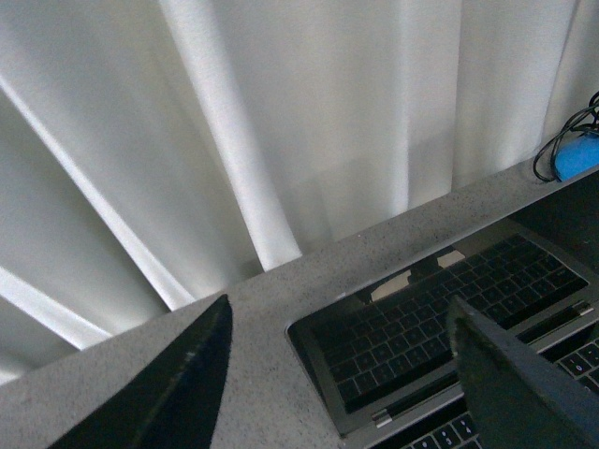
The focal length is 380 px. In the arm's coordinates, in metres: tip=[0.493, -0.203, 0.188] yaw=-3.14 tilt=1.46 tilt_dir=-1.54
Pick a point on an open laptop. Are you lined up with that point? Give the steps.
Open laptop: at (421, 347)
Spot straight below the gripper: below the picture
Offset right in the picture: about 0.047 m
Offset up in the picture: about 0.157 m
Picture right, in the arm's axes = (cos(yaw), sin(yaw)) = (cos(-3.14), sin(-3.14)) = (-1.000, -0.002)
Picture up, in the arm's axes = (-sin(yaw), cos(yaw)) = (0.002, -1.000)
Move = offset right * picture right + offset up * picture up = 0.047 * (-1.000, -0.002) + 0.157 * (0.002, -1.000) = (-0.047, -0.157) m
New position = tip + move = (0.493, -0.203) + (-0.047, -0.157) = (0.446, -0.360) m
Distance to move = sqrt((-0.047)^2 + (-0.157)^2) = 0.164 m
Lined up (within 0.02 m)? 0.164 >= 0.02, so no
